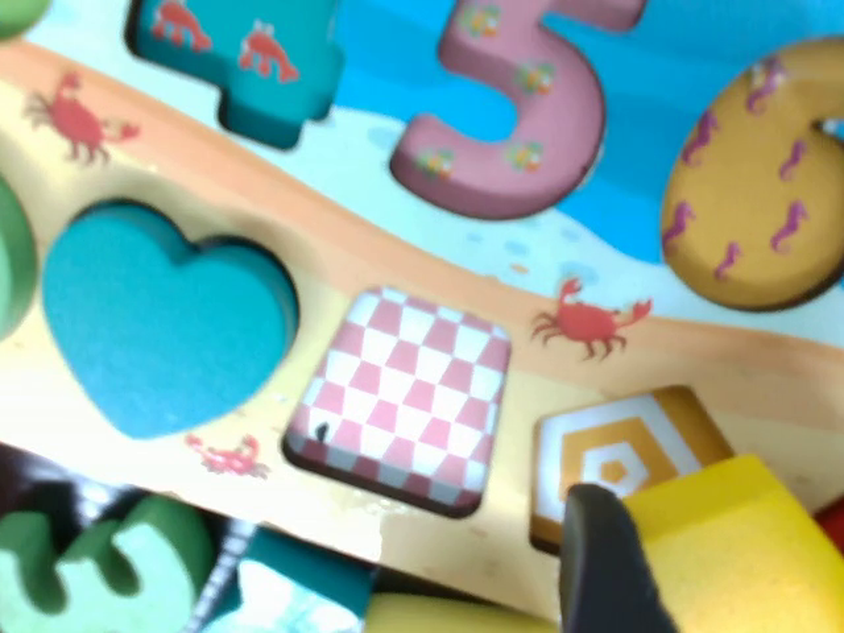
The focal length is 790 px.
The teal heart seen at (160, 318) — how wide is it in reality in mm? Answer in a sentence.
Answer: In reality, the teal heart seen at (160, 318) is 29 mm wide.
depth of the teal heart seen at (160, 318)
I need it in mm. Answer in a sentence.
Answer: Along the camera's viewing axis, the teal heart seen at (160, 318) is 100 mm out.
